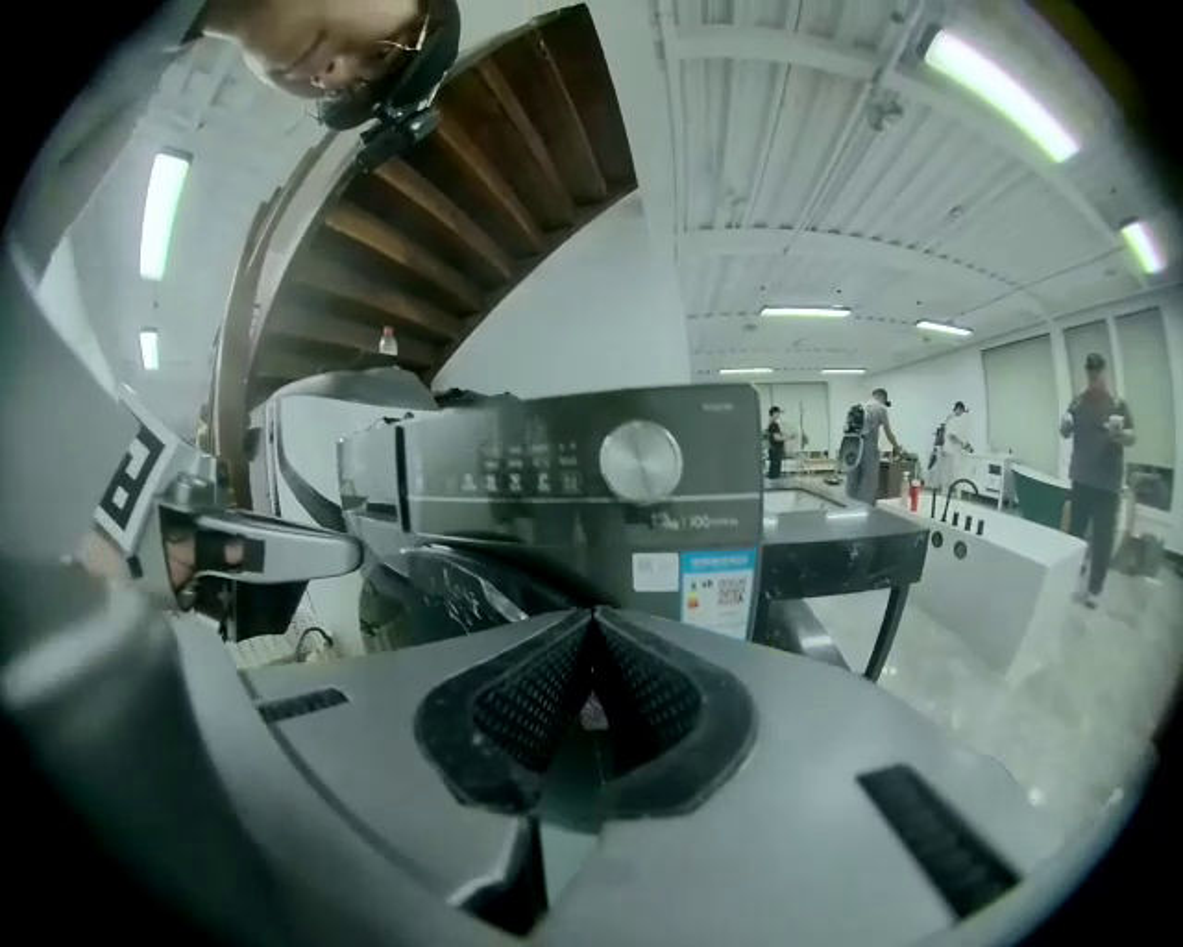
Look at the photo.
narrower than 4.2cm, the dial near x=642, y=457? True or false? False
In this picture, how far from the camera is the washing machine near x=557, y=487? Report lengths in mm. About 250mm
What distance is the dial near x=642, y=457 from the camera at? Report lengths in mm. About 218mm
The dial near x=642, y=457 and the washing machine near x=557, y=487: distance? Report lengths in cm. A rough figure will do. About 8cm
